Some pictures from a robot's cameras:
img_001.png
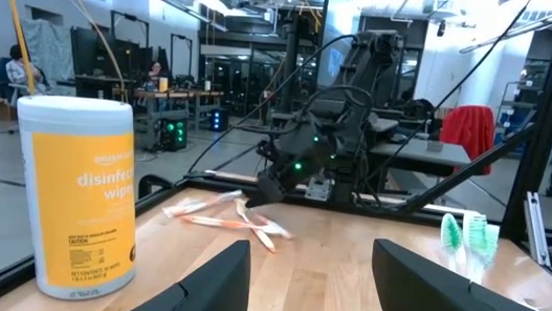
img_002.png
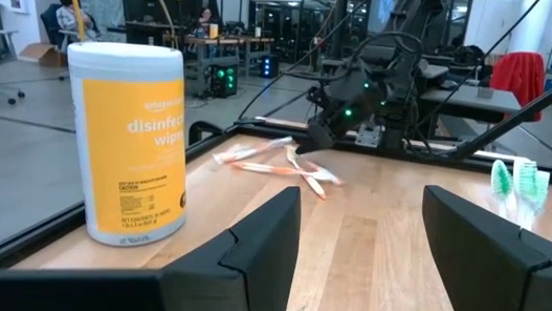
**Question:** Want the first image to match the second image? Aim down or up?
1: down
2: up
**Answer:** 1: down

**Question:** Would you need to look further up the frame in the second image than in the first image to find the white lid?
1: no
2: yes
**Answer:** 2: yes

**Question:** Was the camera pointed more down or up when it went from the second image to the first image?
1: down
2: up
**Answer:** 2: up

